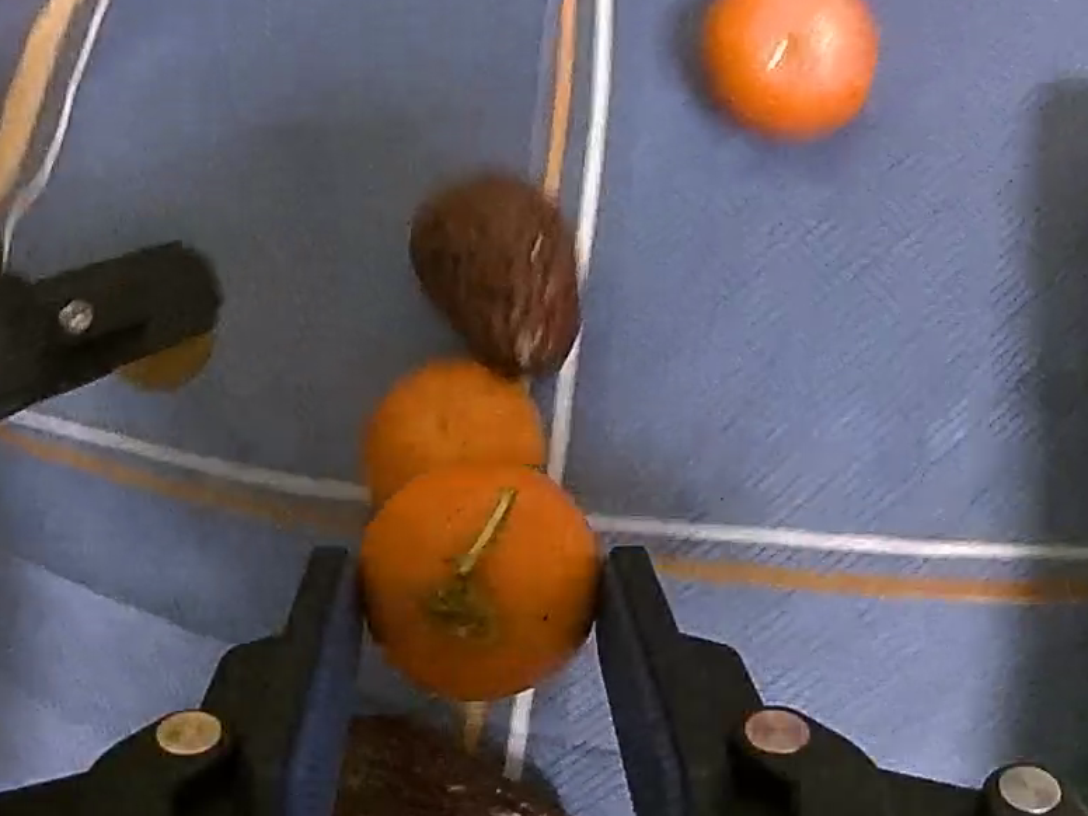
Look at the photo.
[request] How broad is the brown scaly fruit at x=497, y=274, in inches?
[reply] 1.7in
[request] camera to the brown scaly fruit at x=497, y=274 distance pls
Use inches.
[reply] 6.7in
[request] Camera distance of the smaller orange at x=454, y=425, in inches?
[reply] 6.2in
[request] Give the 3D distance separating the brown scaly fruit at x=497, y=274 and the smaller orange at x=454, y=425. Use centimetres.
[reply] 3.2cm
